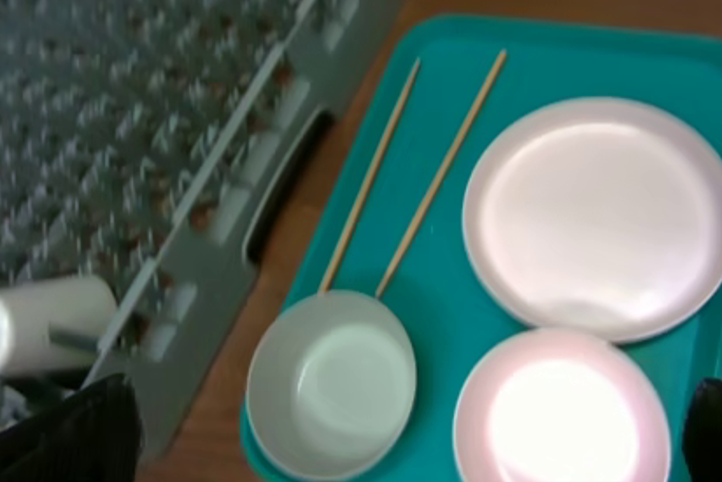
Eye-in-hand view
[request] Looking at this frame, should the TCP go left to align with the small white bowl at <332, 374>?
[reply] yes
[request] Project the fingertip-to-small white bowl at <332, 374> vector onto the approach axis: how long is it? In cm, please.
[reply] 25.3 cm
